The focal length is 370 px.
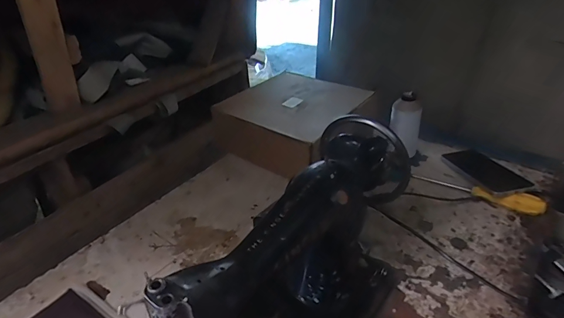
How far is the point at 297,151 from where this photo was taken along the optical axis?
0.663 m

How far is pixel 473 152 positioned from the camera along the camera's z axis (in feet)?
2.498

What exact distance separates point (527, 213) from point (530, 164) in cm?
19.5

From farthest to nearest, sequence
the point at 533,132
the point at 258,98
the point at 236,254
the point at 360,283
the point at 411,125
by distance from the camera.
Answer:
the point at 533,132 → the point at 258,98 → the point at 411,125 → the point at 360,283 → the point at 236,254

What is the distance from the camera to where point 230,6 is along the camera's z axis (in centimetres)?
85.7

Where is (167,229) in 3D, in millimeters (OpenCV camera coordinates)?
(-191, 117, 617)

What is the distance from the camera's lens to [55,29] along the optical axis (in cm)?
58.5

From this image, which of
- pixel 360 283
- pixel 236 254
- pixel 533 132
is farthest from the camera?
pixel 533 132

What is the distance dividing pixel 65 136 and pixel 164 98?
205 mm

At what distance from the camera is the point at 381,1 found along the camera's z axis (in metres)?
0.821

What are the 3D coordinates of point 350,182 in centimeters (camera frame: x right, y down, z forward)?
(8.3, 2.8, 44.1)

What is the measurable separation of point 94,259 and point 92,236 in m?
0.147

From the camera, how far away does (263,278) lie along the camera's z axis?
341 millimetres

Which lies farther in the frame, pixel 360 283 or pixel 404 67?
pixel 404 67

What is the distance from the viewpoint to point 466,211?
0.626m

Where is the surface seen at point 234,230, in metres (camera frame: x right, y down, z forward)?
(-0.079, 0.118, 0.609)

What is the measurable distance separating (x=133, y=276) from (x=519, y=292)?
0.534m

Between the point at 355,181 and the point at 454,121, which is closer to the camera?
the point at 355,181

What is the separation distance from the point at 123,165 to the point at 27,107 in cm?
48.6

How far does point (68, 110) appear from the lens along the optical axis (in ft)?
2.103

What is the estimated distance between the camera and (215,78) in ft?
2.829

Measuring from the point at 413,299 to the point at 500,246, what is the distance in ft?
0.590

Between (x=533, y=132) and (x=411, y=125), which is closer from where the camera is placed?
(x=411, y=125)
